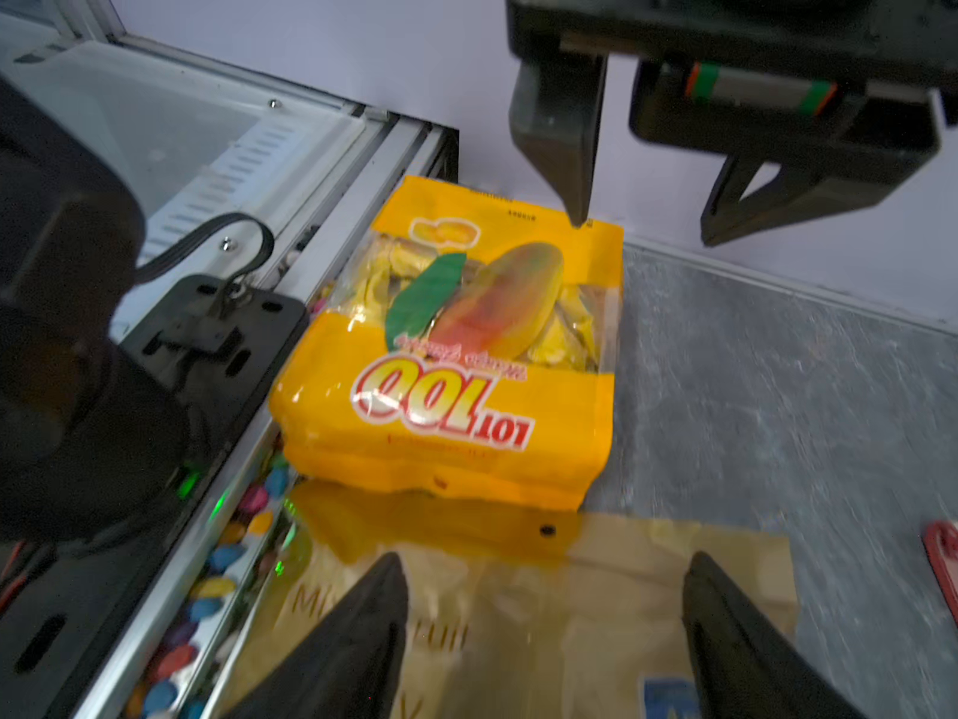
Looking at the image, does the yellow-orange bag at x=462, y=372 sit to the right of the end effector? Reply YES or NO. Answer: NO
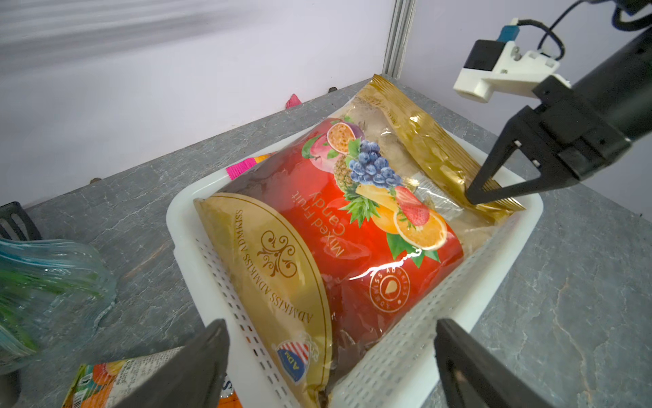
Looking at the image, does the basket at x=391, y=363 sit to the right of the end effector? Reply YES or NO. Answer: YES
